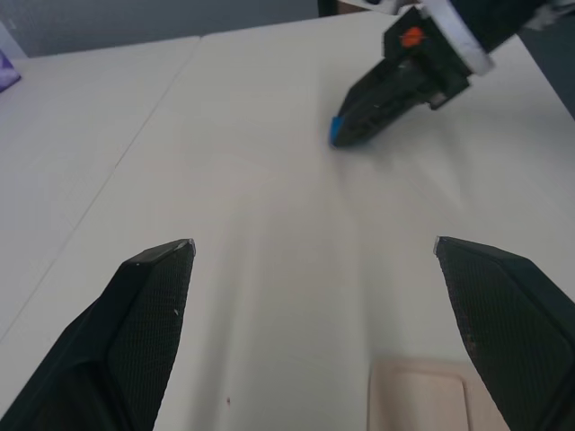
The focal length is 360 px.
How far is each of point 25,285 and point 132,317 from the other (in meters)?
0.257

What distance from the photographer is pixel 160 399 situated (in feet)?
0.248

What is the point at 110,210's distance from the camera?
0.297 m

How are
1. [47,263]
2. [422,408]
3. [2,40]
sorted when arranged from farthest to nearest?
[2,40] > [47,263] > [422,408]

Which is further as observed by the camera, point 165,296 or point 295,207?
point 295,207

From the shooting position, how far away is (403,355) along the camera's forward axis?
0.175 m

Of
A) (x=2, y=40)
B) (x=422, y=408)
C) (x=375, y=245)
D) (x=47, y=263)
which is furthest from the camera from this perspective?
(x=2, y=40)

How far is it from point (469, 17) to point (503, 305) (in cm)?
19.0

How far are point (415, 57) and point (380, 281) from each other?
13.9 centimetres

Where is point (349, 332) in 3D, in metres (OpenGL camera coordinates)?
(0.033, -0.062, -0.190)

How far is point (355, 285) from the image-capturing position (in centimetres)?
20.8

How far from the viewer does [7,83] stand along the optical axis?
542 mm

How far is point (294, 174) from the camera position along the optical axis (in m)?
0.281

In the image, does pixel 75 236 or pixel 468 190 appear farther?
pixel 75 236

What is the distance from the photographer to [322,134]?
0.308 m

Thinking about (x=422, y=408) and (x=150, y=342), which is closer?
(x=150, y=342)

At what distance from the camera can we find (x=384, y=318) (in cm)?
19.2

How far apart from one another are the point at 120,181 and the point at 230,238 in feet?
0.462

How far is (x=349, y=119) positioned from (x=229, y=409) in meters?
0.205

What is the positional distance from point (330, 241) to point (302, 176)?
0.225 feet

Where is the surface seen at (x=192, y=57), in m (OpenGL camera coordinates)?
(-0.130, 0.217, -0.478)

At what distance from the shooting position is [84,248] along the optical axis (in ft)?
0.894

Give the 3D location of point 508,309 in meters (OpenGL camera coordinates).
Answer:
(0.045, -0.019, -0.071)
